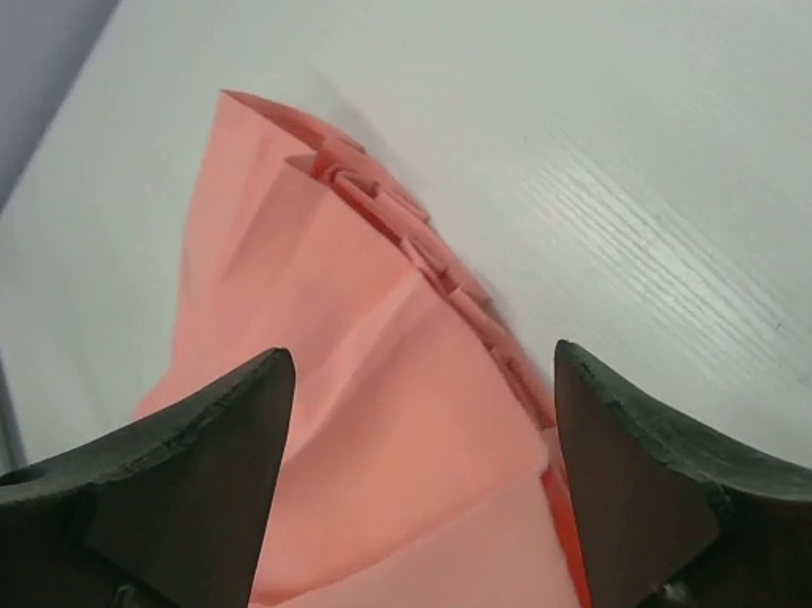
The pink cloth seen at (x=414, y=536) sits 18.9 centimeters from the gripper's fingertips.
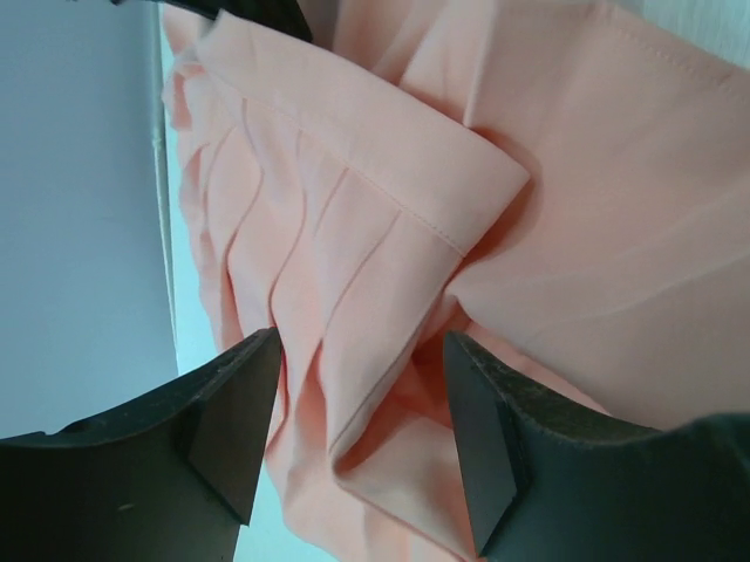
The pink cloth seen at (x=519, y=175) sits 8.3 centimeters from the gripper's fingertips.
